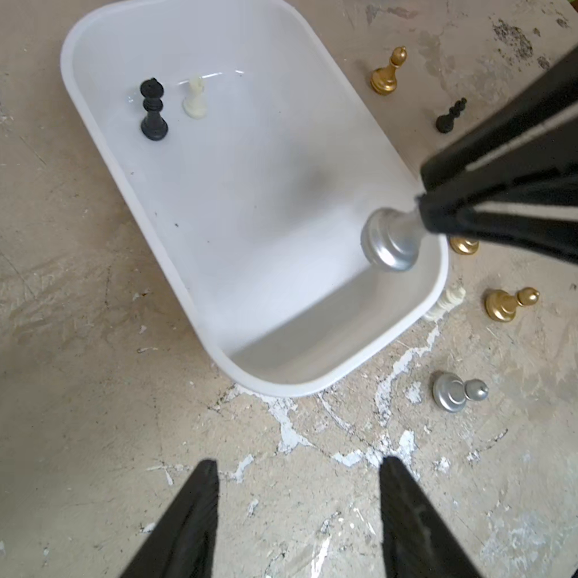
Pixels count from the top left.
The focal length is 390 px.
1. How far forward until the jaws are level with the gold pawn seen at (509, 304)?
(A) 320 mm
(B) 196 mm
(B)
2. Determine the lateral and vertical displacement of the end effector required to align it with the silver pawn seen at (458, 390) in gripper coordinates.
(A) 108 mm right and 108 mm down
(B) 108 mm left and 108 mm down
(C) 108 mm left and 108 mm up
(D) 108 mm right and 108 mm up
(A)
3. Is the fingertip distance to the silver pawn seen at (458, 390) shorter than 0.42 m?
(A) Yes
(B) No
(A)
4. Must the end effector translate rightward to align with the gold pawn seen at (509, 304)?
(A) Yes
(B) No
(A)
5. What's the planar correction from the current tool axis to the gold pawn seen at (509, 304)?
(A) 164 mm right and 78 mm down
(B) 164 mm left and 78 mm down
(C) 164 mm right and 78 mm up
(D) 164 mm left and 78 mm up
(A)
